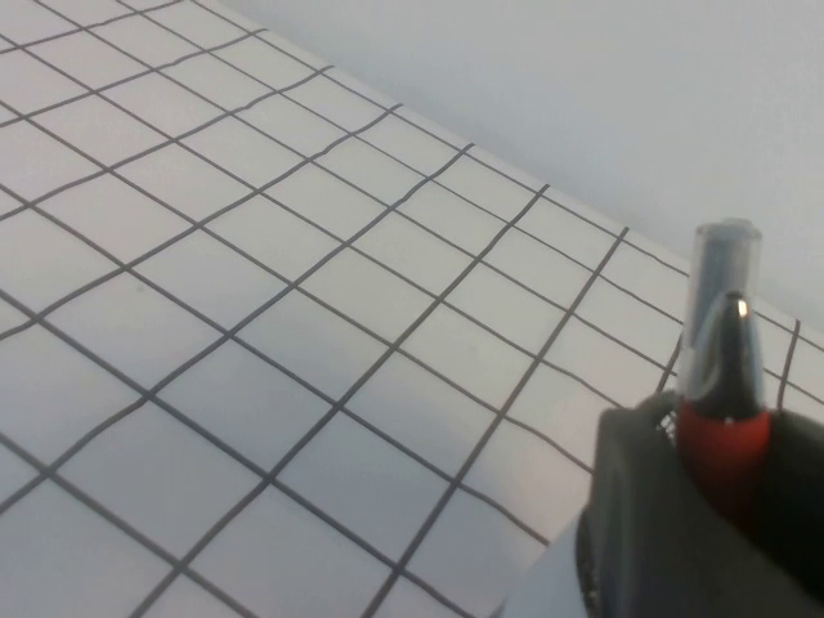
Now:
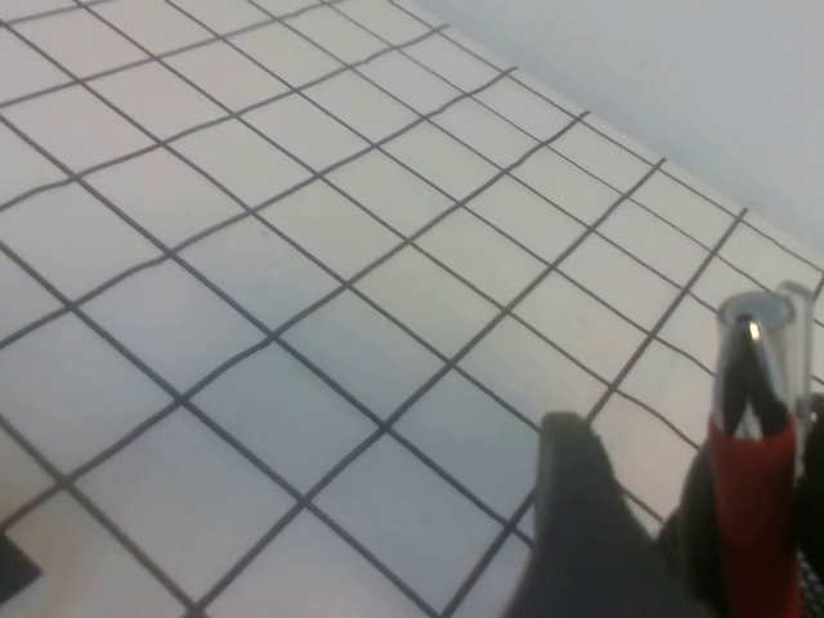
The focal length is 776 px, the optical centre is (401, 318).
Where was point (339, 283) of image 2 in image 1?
[220, 334]
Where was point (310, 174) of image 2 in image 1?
[190, 224]
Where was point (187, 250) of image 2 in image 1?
[55, 313]
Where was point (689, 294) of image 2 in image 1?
[574, 315]
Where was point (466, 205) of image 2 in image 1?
[353, 244]
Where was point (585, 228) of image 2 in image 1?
[471, 259]
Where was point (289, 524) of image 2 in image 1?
[163, 593]
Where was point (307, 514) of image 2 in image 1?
[183, 580]
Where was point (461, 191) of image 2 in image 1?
[347, 231]
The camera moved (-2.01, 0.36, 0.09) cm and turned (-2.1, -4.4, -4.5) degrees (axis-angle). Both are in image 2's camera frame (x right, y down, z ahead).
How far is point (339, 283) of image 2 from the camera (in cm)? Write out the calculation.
Same point in image 1: (220, 334)
Lens distortion: small
With the camera's turn undone = (220, 334) rotated by (2.1, 4.4, 4.5) degrees = (282, 294)
Parallax in x = 282 - 339 = -57 px
Pixels from centre = 282 - 401 = -119 px
Depth = (focal length * move right - pixels from centre * move ahead) / parallax = (776 * (-2.01) - (-119) * 0.09) / (-57) = (-1559.76 - (-10.71)) / (-57) = -1549.05 / (-57) = 27.2 cm
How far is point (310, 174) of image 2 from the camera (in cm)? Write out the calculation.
Same point in image 1: (190, 224)
Lens distortion: small
With the camera's turn undone = (190, 224) rotated by (2.1, 4.4, 4.5) degrees = (261, 183)
Parallax in x = 261 - 310 = -49 px
Pixels from centre = 261 - 401 = -140 px
Depth = (focal length * move right - pixels from centre * move ahead) / parallax = (776 * (-2.01) - (-140) * 0.09) / (-49) = (-1559.76 - (-12.6)) / (-49) = -1547.16 / (-49) = 31.6 cm
